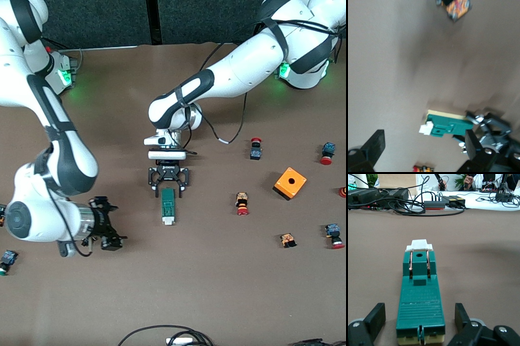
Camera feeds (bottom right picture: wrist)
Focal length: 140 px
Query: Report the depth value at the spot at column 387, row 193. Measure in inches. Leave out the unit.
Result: 23.4
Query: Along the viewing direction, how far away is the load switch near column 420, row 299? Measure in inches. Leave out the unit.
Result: 5.6
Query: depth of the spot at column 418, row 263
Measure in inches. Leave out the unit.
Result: 6.7
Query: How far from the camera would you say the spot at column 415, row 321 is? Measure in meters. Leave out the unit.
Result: 0.123
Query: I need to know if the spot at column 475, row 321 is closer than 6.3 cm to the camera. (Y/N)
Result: N
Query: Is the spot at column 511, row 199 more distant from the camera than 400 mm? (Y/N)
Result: Y
